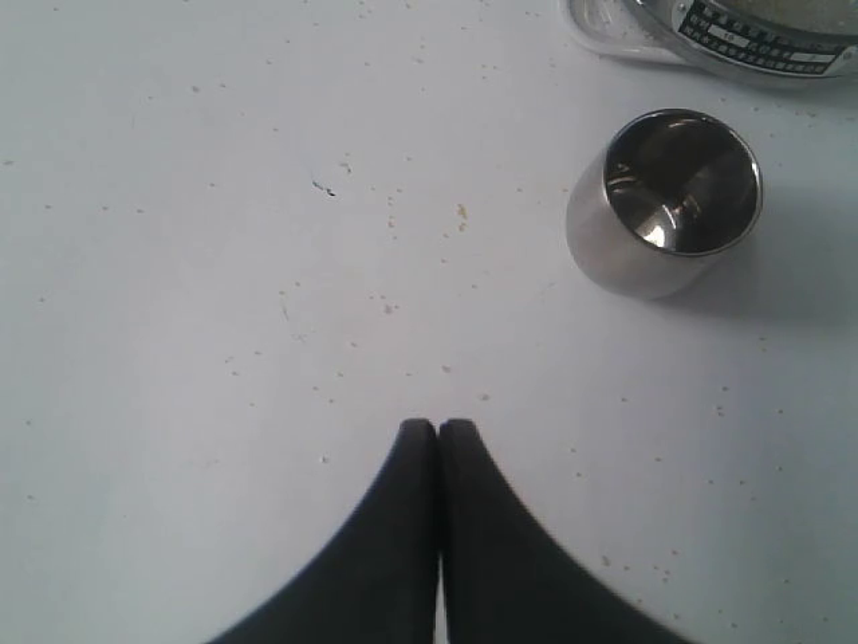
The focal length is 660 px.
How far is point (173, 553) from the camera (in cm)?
29.2
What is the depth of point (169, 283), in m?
0.33
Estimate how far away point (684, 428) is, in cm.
31.6
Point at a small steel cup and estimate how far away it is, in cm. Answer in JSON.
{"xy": [668, 197], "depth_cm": 33.0}
